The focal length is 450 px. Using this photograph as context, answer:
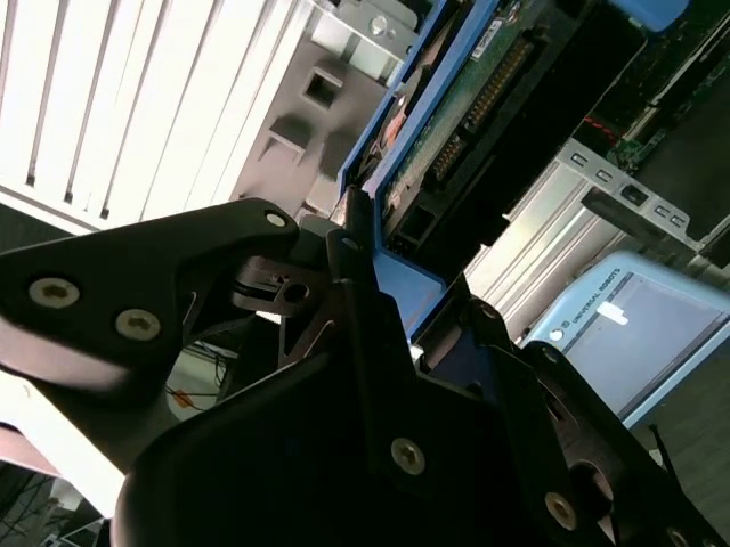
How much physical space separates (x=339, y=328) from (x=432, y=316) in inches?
2.16

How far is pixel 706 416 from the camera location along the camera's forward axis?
5.985ft

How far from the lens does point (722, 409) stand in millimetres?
1809

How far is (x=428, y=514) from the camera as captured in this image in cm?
6.5

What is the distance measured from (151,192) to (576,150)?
418 mm

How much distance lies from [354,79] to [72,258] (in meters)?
0.39

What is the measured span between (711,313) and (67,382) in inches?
25.87

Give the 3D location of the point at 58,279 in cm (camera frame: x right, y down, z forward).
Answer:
(-4.7, 0.1, 6.9)

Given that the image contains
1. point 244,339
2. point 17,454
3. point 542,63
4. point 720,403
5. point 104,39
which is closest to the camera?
point 17,454

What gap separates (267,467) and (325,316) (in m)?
0.04

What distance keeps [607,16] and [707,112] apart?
1.300ft

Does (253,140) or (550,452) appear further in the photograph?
(253,140)

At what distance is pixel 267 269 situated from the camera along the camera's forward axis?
0.10 metres

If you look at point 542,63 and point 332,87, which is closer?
point 542,63

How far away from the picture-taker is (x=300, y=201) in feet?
1.57

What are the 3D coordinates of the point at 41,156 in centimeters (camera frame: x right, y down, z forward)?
(-33.7, -12.0, 46.7)

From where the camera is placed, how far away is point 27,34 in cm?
40.7

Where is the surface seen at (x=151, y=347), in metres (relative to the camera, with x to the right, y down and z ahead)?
(-0.031, 0.011, 0.067)

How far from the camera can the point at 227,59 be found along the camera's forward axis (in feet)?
1.37

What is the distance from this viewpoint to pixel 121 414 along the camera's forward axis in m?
0.07

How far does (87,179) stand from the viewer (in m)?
0.48

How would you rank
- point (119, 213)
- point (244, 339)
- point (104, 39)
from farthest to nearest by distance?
1. point (244, 339)
2. point (119, 213)
3. point (104, 39)

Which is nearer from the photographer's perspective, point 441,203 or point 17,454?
point 17,454
